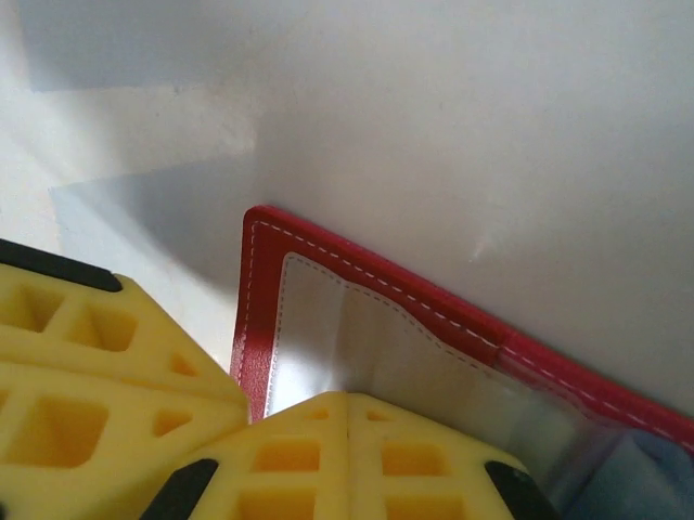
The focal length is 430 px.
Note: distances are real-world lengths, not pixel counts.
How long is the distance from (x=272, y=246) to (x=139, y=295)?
0.03 meters

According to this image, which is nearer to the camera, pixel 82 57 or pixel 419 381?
pixel 419 381

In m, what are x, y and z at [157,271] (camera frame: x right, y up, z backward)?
(-0.061, -0.004, -0.139)

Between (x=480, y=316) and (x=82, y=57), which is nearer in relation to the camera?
(x=480, y=316)

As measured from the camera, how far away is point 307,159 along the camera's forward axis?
0.267ft

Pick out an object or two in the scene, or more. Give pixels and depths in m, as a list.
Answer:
- bluish sheet (641, 483): 0.059 m

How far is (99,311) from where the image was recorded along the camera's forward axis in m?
0.08

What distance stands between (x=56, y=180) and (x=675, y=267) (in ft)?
0.66

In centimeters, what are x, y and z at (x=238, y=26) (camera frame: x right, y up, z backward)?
(-2.1, 4.5, -8.2)

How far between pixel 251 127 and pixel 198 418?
5.7 cm

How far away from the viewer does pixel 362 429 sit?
0.07m

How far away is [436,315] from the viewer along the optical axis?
0.236 feet

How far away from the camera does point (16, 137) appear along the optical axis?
7.43 inches

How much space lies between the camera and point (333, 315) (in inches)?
3.54

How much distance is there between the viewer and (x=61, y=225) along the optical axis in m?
0.19

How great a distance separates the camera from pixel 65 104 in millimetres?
144

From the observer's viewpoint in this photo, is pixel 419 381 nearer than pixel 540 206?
No

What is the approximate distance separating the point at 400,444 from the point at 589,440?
0.03m
